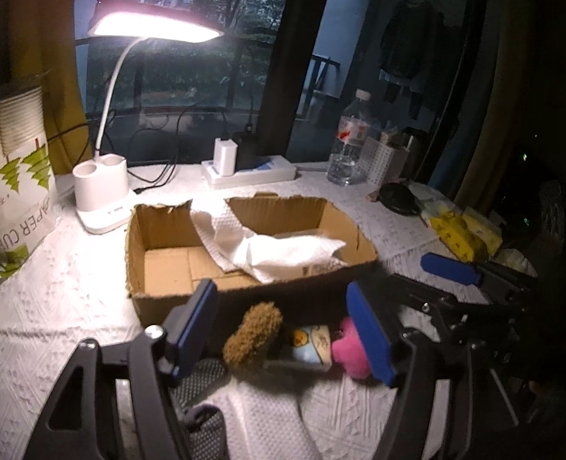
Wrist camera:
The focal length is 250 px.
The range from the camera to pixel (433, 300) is 0.125 m.
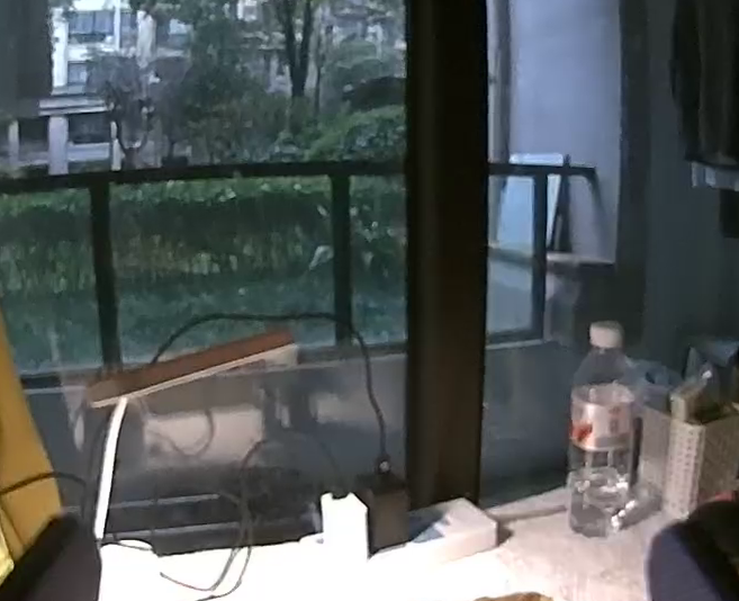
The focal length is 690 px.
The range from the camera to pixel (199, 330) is 0.727 m.
